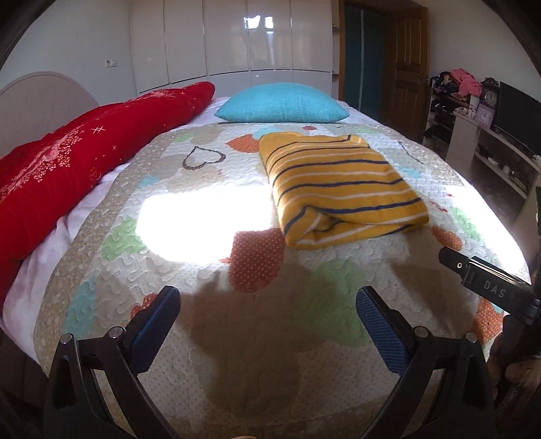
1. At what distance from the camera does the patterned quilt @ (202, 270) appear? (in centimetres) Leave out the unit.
21.3
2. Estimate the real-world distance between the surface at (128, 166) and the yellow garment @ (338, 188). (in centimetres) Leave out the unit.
49.5
